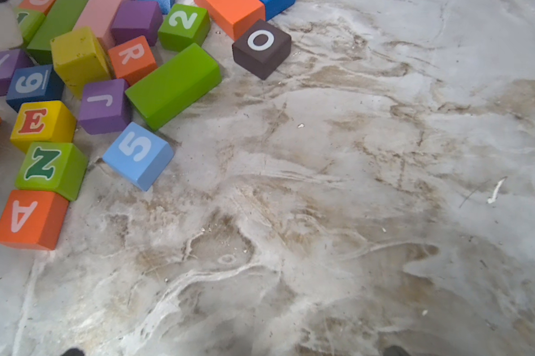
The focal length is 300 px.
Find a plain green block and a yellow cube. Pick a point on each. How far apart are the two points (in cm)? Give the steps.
Plain green block: at (161, 95), depth ≈ 19.6 cm
Yellow cube: at (45, 119), depth ≈ 19.3 cm
Offset across the image ≈ 7.5 cm
Depth offset = 19.6 - 19.3 = 0.3 cm
Straight-line distance = √(offset across the image² + depth offset²) = √(7.5² + 0.3²) = 7.5 cm
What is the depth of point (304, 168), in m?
0.18
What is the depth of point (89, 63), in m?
0.20
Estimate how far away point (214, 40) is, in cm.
23.2
